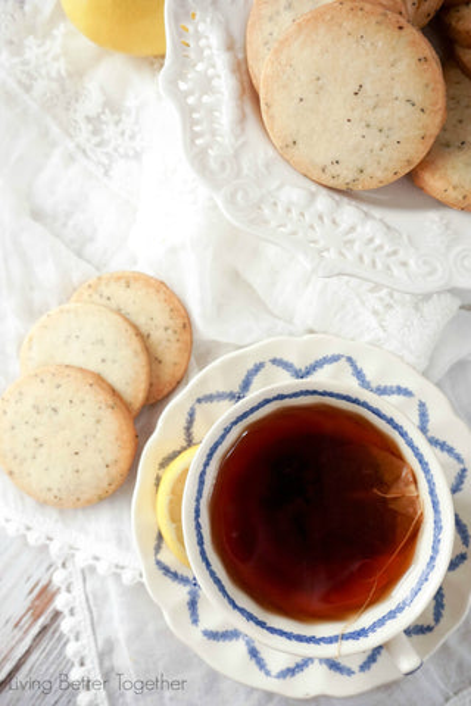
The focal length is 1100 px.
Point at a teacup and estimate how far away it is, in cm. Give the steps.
Location: (368, 615)
Opposite edges: (242, 400), (409, 671)
Apparent size = √((409 − 242)² + (671 − 400)²) = 318 px
Real size ≈ 11.2 cm
Distance = focal length × real size / apparent size = 1100 × 11.2 / 318 = 38.7 cm
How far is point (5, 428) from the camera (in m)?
0.480
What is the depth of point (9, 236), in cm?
49.3
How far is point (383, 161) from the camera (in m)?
0.402
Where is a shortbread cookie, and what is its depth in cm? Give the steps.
Location: (149, 322)
Opposite edges: (112, 272), (183, 375)
Apparent size = √((183 − 112)² + (375 − 272)²) = 125 px
Real size ≈ 5.5 cm
Distance = focal length × real size / apparent size = 1100 × 5.5 / 125 = 48.4 cm
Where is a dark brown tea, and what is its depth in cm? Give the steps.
Location: (315, 512)
Opposite edges: (284, 408), (345, 617)
Apparent size = √((345 − 284)² + (617 − 408)²) = 218 px
Real size ≈ 8.0 cm
Distance = focal length × real size / apparent size = 1100 × 8.0 / 218 = 40.4 cm
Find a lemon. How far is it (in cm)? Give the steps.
Location: (174, 503)
Opposite edges: (172, 553), (177, 456)
Apparent size = √((177 − 172)² + (553 − 456)²) = 97 px
Real size ≈ 3.7 cm
Distance = focal length × real size / apparent size = 1100 × 3.7 / 97 = 42.0 cm
